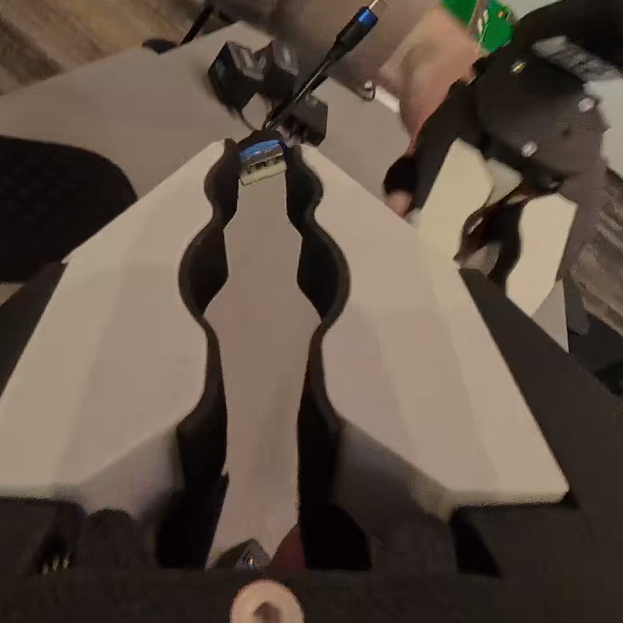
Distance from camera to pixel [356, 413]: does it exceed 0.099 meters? No.
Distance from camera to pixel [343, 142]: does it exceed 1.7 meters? No.
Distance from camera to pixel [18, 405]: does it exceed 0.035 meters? Yes.
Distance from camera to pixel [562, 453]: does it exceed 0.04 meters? Yes.
